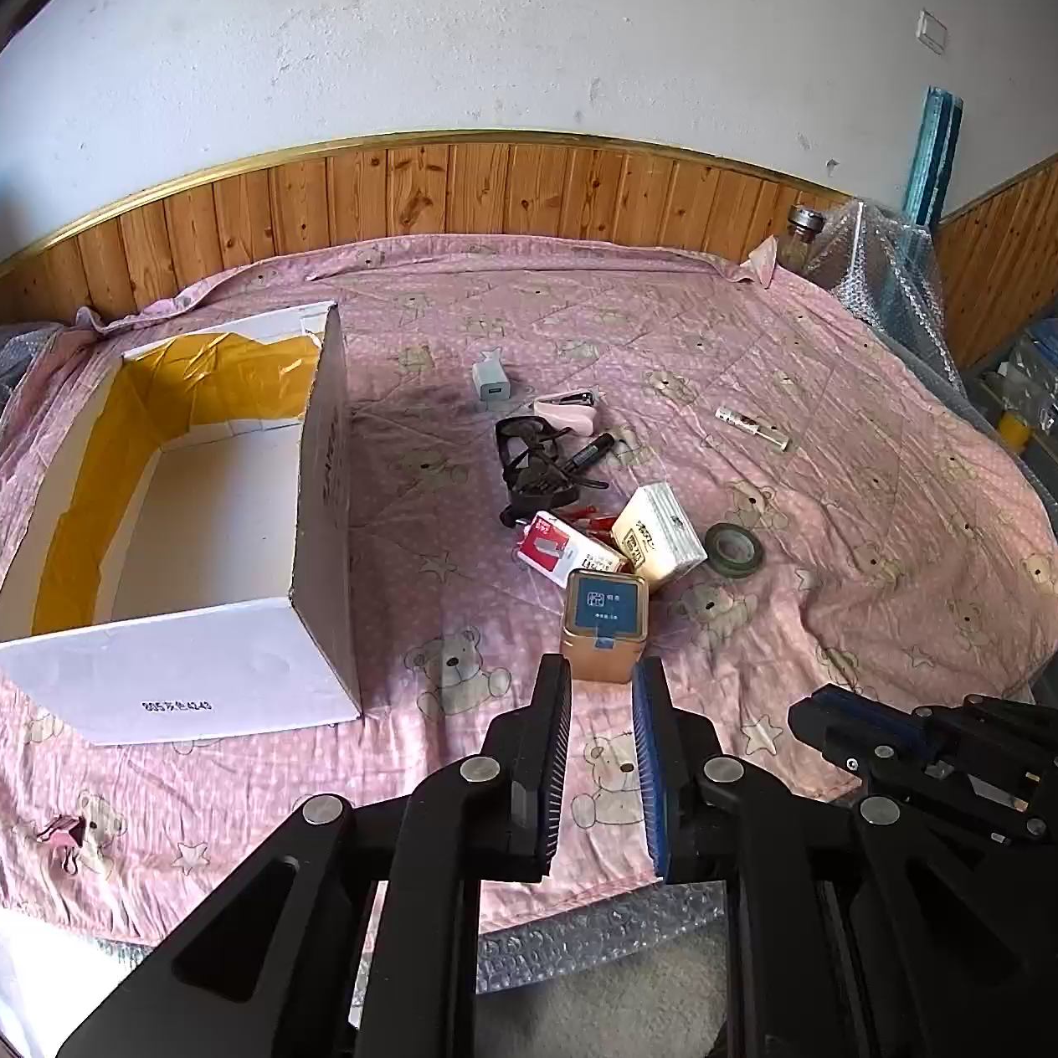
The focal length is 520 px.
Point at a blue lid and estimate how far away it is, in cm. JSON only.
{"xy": [604, 624], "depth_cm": 28.0}
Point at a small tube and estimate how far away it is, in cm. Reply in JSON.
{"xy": [752, 428], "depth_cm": 50.7}
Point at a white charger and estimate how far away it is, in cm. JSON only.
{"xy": [489, 385], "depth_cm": 47.6}
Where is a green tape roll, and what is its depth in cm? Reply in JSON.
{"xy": [734, 550], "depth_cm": 39.6}
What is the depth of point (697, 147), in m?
0.677
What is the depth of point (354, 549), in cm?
34.7
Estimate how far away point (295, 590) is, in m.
0.182
